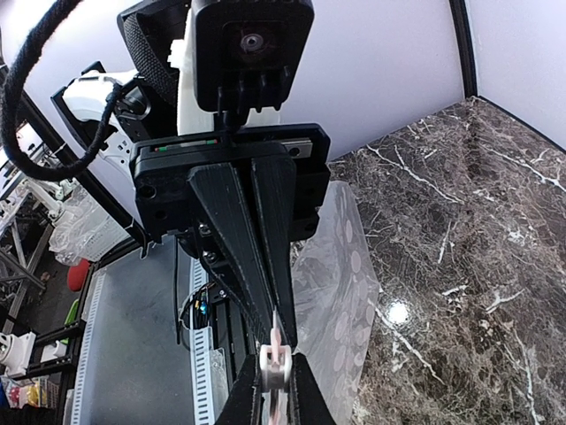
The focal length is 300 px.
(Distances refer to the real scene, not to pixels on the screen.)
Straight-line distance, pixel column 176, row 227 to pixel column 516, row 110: 785 mm.
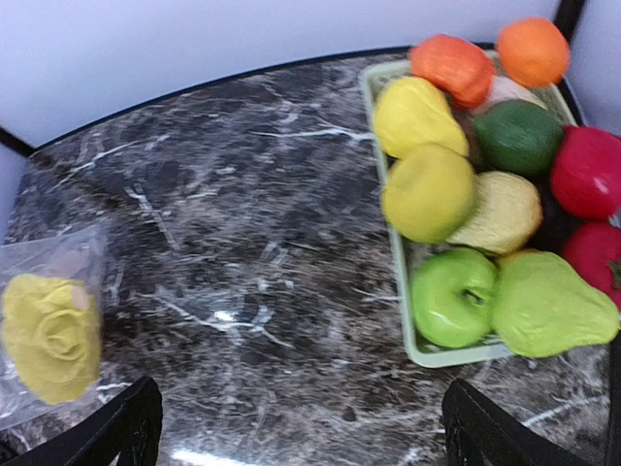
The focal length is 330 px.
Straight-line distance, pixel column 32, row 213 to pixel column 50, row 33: 388 mm.
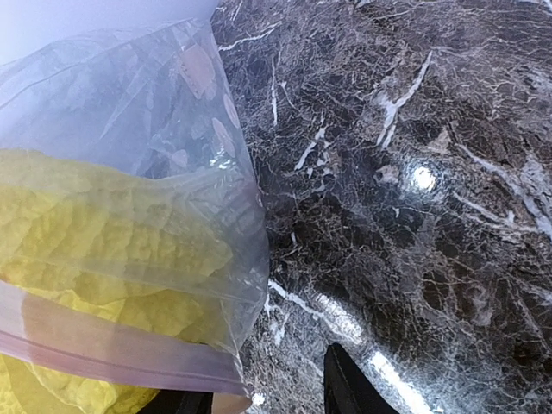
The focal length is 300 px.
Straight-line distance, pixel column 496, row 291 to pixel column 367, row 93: 142 mm.
